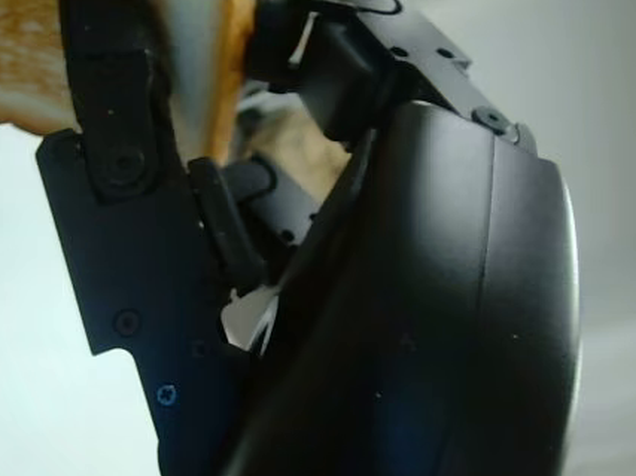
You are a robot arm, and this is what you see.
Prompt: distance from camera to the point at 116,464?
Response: 386 mm from the camera.

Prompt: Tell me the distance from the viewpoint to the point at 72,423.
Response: It's about 354 mm away.

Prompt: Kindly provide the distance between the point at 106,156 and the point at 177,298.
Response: It comes to 27 mm.

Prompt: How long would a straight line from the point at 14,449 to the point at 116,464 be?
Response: Straight line: 106 mm.

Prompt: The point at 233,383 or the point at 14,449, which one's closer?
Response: The point at 233,383 is nearer the lens.

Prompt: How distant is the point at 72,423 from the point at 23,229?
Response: It comes to 164 mm.

